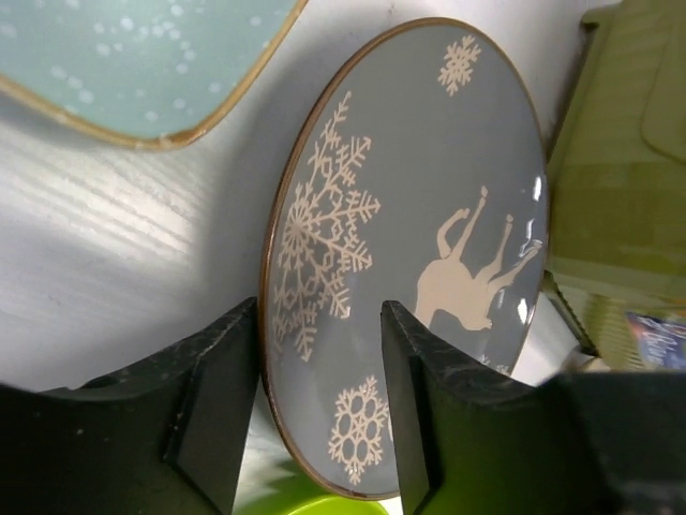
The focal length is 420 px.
Q1. Any idea how far the spot at (610, 177) is from the spot at (413, 365)? Report lengths in centimeters.
A1. About 21.9 cm apart.

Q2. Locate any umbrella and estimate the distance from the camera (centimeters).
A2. I can't see the umbrella here.

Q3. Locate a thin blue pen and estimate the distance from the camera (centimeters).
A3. I don't see any thin blue pen in this image.

Q4. Locate a grey patterned plate and estimate the distance from the camera (centimeters).
A4. (429, 162), 19.3 cm

